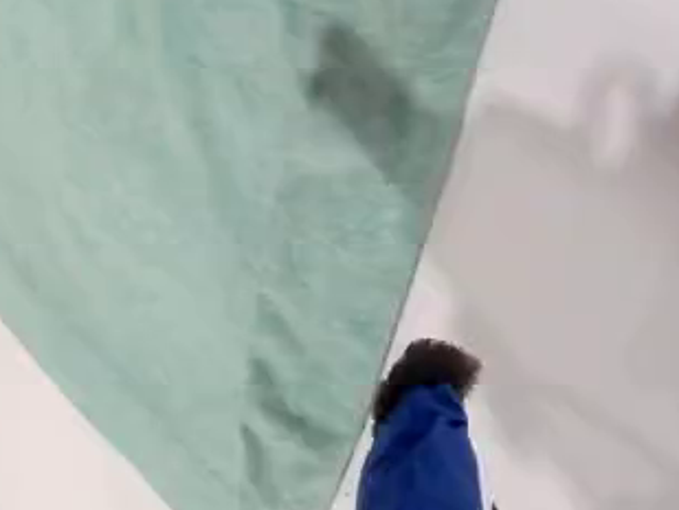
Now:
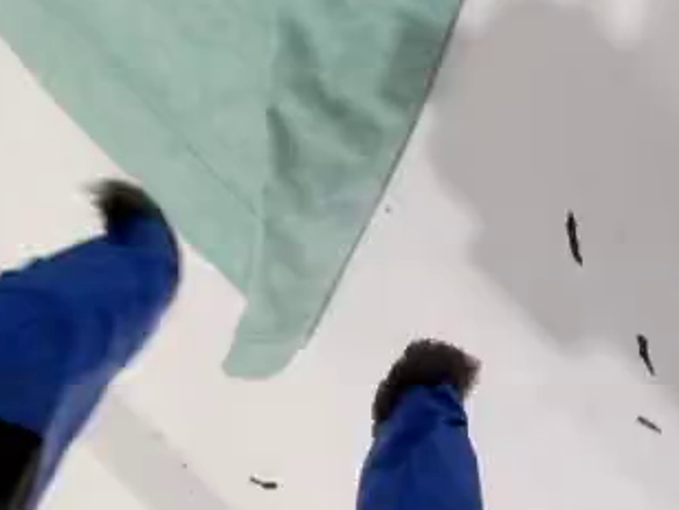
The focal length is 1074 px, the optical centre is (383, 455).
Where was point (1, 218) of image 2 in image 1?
[21, 502]
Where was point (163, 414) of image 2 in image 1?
out of view
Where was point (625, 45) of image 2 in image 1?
[535, 398]
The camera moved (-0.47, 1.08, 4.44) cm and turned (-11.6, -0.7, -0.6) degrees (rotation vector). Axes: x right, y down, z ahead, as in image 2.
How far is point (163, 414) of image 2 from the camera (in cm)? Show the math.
Same point in image 1: out of view, so can't triangulate
Depth ≈ 32.6 cm
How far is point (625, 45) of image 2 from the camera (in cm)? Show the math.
Same point in image 1: (535, 398)
Lens distortion: small
Corrected for the turn = (535, 398) rotated by (11.6, 0.7, 0.6) degrees = (555, 176)
Disparity in y = 176 − 45 = 131 px
Pixels from centre = 176 − 455 = -279 px
Depth = (focal length × move down − pixels from centre × move ahead) ÷ disparity = (1074 × 1.08 − (-279) × 4.44) ÷ 131 = (1159.92 − (-1238.76)) ÷ 131 = 2398.68 ÷ 131 = 18.3 cm
